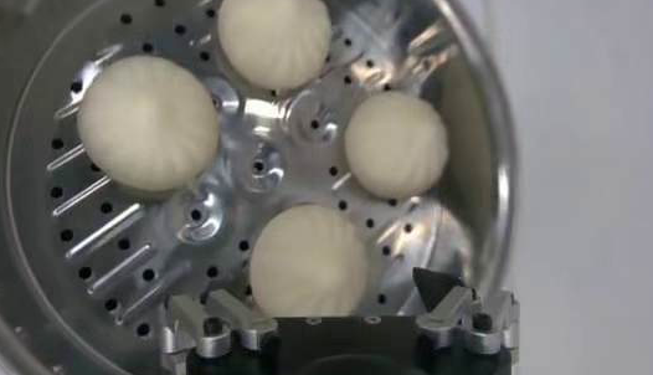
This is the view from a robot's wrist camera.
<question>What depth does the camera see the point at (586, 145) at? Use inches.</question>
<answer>16.7 in</answer>
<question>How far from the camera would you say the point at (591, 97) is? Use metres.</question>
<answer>0.436 m</answer>
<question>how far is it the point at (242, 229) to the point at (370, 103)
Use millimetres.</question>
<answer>121 mm</answer>
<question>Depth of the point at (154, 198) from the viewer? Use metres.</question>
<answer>0.245 m</answer>
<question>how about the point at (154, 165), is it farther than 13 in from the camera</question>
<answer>no</answer>
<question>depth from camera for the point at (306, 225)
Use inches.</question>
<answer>9.2 in</answer>
